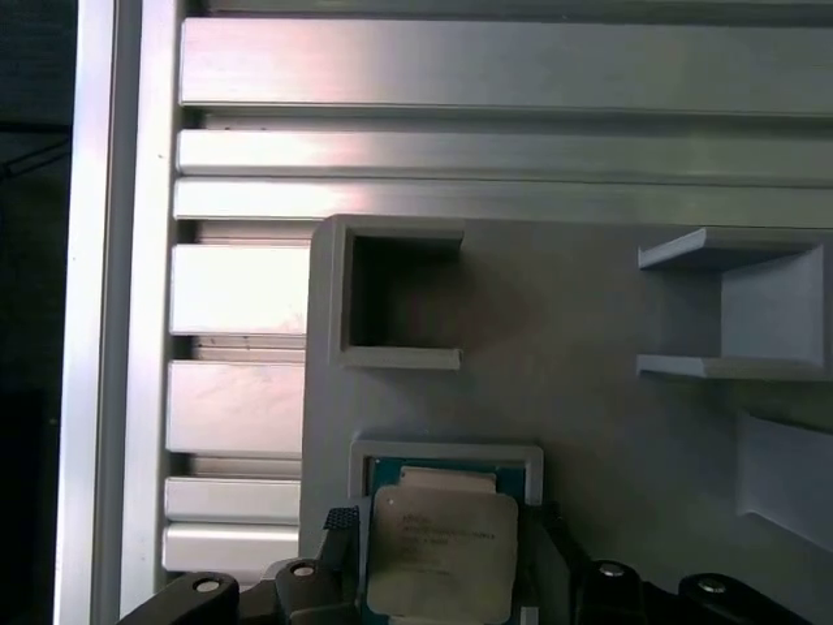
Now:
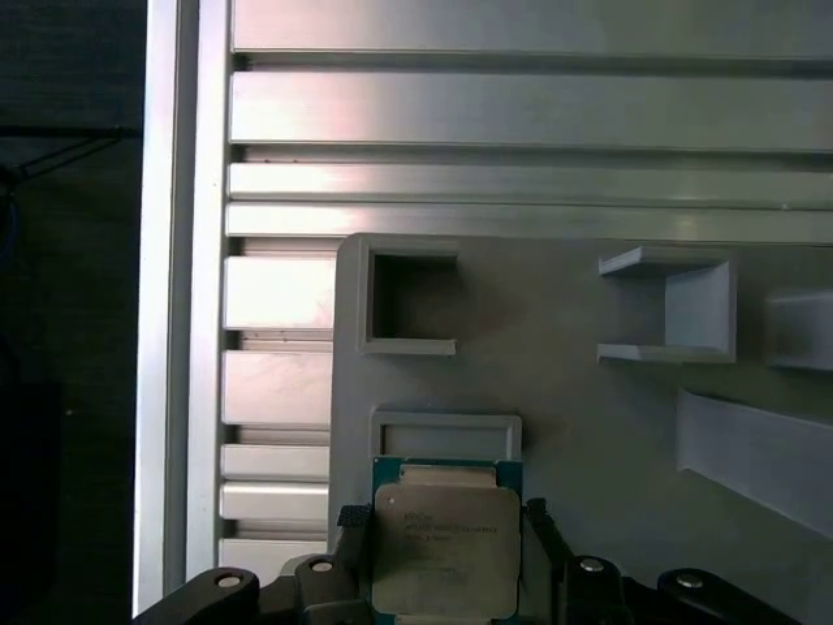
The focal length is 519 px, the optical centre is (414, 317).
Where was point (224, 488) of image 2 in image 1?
[168, 532]
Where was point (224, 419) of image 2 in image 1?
[169, 446]
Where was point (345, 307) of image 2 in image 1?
[320, 308]
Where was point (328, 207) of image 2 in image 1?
[301, 184]
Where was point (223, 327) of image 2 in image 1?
[169, 331]
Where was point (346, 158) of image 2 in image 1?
[324, 123]
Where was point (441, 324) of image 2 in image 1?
[441, 329]
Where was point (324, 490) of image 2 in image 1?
[293, 534]
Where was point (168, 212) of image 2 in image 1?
[103, 189]
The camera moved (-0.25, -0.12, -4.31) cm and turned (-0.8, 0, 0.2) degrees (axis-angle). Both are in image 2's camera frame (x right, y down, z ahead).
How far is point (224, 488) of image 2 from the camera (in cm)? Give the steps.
Match in image 1: (168, 532)
Lens distortion: small
Corrected for the turn = (168, 532) rotated by (0.8, 0, -0.2) degrees = (170, 524)
Parallax in x = 170 - 224 = -54 px
Pixels from centre = 170 - 414 = -244 px
Depth = (focal length × move right - pixels from centre × move ahead) / parallax = (519 × (-0.25) - (-244) × (-4.31)) / (-54) = (-129.75 - 1051.64) / (-54) = -1181.39 / (-54) = 21.9 cm
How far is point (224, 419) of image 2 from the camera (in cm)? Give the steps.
Match in image 1: (169, 446)
Lens distortion: small
Corrected for the turn = (169, 446) rotated by (0.8, 0, -0.2) degrees = (170, 439)
Parallax in x = 170 - 224 = -54 px
Pixels from centre = 170 - 414 = -244 px
Depth = (focal length × move right - pixels from centre × move ahead) / parallax = (519 × (-0.25) - (-244) × (-4.31)) / (-54) = (-129.75 - 1051.64) / (-54) = -1181.39 / (-54) = 21.9 cm
